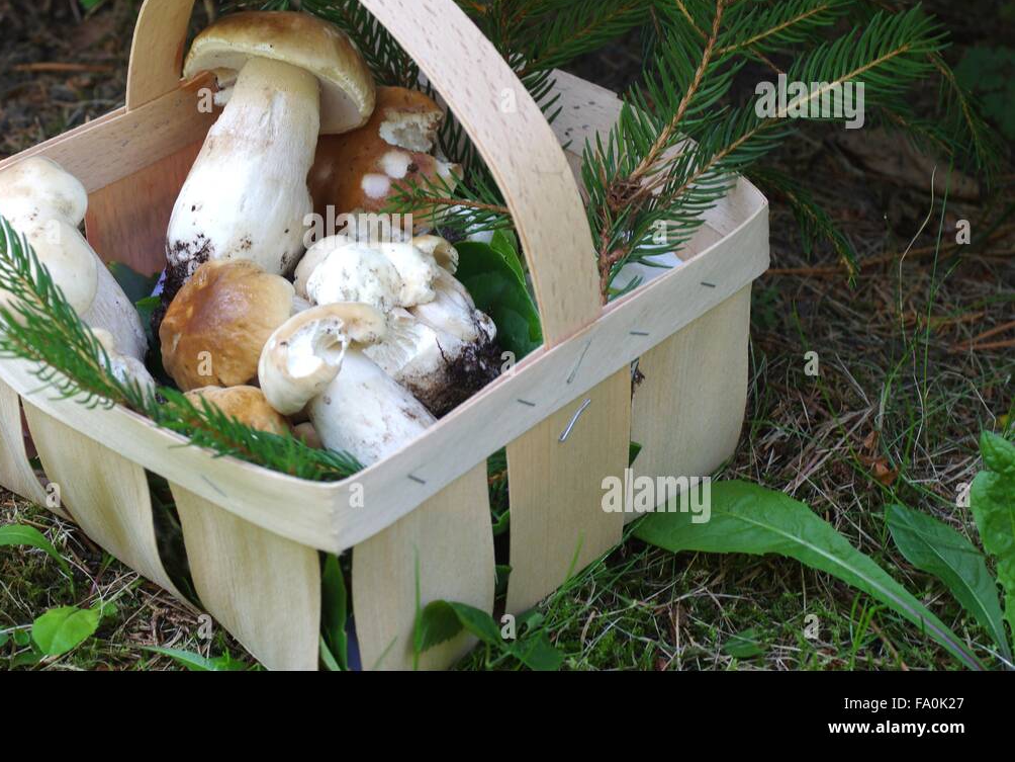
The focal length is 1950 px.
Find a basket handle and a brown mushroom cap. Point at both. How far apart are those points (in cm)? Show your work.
Basket handle: pixel (441, 66), depth ≈ 72.5 cm
Brown mushroom cap: pixel (295, 51), depth ≈ 82.8 cm
Gap across the image ≈ 6.0 cm
Depth gap = 82.8 − 72.5 = 10.3 cm
Straight-line distance = √(gap across the image² + depth gap²) = √(6.0² + 10.3²) = 11.9 cm
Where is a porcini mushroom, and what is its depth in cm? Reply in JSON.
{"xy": [262, 138], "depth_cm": 85.1}
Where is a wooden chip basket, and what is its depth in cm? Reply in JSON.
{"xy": [425, 476], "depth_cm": 71.0}
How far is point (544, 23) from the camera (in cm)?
88.4
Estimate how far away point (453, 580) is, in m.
0.75
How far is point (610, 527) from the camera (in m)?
0.81
